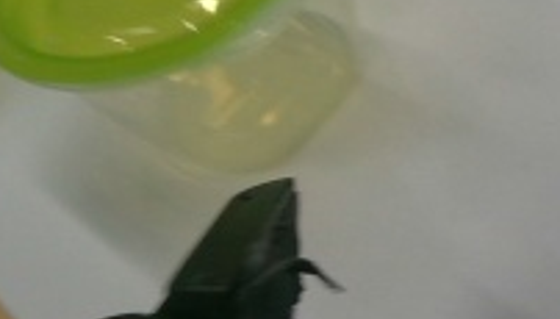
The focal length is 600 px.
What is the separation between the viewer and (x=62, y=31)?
0.564 ft

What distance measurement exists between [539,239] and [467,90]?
0.055 m

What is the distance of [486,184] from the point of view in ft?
0.522

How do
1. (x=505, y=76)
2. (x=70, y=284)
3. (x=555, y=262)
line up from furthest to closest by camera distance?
(x=70, y=284)
(x=505, y=76)
(x=555, y=262)

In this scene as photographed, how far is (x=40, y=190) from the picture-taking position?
0.745 feet

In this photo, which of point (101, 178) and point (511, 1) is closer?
point (511, 1)

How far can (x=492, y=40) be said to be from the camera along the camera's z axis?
18.6 centimetres

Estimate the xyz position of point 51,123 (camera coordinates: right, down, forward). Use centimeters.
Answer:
(-8.2, -1.3, 24.5)

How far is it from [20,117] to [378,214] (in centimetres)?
15.4

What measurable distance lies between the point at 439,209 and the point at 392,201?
14mm

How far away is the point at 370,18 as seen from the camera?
0.212 meters

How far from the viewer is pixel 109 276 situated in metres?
0.195

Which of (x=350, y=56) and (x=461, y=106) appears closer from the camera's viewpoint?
(x=461, y=106)

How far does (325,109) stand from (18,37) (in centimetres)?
8.6

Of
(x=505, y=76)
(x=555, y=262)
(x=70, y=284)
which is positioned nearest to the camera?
(x=555, y=262)

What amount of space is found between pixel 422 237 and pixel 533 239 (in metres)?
0.029

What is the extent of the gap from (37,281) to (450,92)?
14.1 cm

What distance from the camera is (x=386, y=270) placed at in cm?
15.7

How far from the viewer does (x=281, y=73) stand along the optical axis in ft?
0.699

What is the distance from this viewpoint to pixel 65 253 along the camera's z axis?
20.6 centimetres

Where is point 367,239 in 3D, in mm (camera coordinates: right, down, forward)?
(24, 22, 164)

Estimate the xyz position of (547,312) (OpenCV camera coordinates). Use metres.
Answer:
(0.064, 0.037, 0.134)

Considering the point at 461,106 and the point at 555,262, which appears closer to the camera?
the point at 555,262
